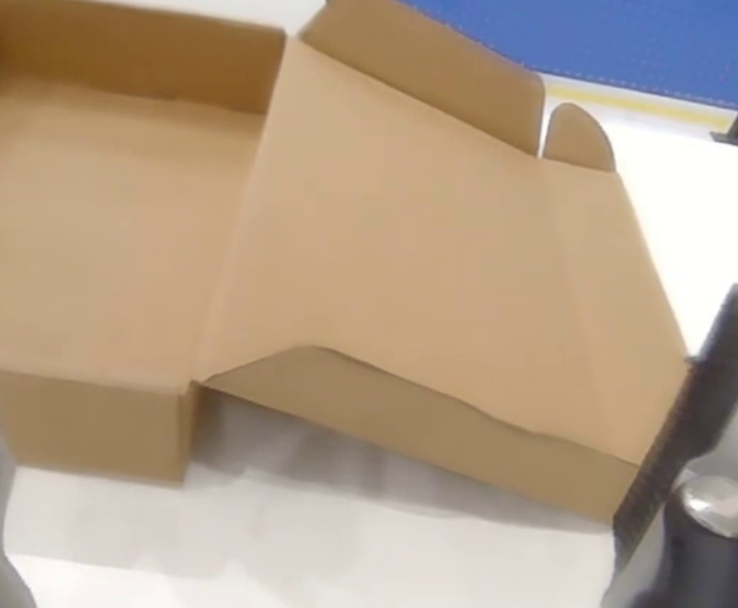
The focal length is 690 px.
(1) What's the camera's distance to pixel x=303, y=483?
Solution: 12.1 inches
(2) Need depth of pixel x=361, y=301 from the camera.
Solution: 12.7 inches
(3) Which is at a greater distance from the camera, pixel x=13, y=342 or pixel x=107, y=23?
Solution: Pixel x=107, y=23
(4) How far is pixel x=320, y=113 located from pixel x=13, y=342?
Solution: 8.5 inches
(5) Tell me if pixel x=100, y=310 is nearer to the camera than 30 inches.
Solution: Yes
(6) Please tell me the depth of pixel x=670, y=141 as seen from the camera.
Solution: 23.6 inches
